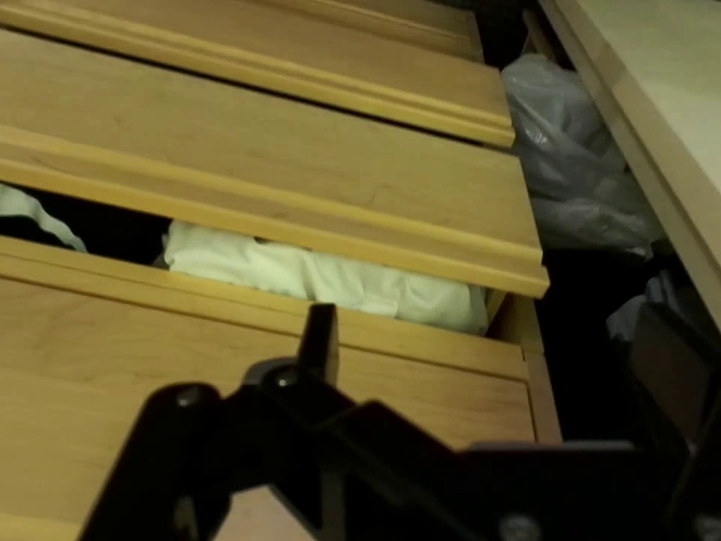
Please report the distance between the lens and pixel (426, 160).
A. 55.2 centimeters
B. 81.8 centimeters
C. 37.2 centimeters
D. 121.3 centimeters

A

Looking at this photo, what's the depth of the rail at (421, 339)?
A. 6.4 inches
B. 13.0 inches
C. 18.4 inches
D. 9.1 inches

C

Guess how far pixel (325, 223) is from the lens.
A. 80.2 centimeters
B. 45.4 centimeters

B

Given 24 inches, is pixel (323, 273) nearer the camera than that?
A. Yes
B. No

A

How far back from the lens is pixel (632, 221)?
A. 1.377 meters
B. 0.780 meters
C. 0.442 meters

B

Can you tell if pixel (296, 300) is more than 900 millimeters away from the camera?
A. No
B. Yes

A

